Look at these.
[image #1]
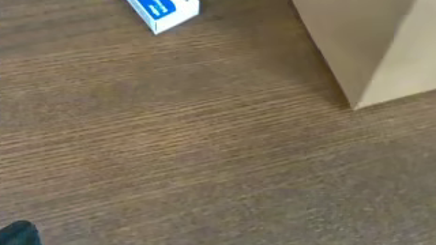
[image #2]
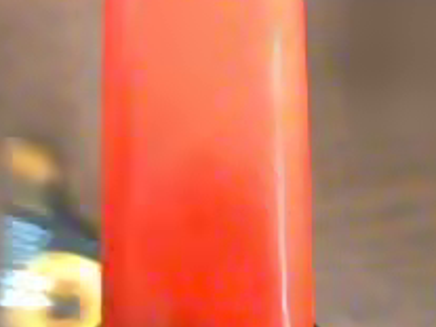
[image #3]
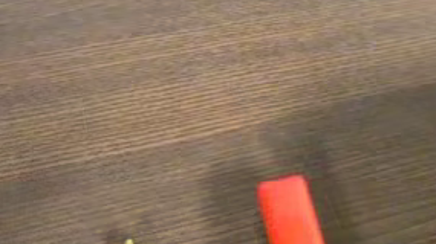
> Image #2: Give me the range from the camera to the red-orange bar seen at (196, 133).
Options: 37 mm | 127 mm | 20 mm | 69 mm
69 mm
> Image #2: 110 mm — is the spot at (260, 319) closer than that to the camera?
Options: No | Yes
Yes
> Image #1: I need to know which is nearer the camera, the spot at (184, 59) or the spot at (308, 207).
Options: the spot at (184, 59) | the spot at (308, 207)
the spot at (308, 207)
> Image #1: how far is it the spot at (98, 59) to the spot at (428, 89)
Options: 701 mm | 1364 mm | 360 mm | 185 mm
185 mm
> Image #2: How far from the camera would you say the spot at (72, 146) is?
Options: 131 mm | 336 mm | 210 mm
210 mm
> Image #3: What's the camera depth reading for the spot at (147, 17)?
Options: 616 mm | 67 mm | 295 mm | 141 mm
295 mm
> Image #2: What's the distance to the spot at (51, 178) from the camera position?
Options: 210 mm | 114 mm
210 mm
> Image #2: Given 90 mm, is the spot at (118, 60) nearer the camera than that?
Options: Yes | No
Yes
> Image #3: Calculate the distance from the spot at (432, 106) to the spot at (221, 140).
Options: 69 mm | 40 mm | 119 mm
119 mm
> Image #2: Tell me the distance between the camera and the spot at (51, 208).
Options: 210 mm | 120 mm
210 mm
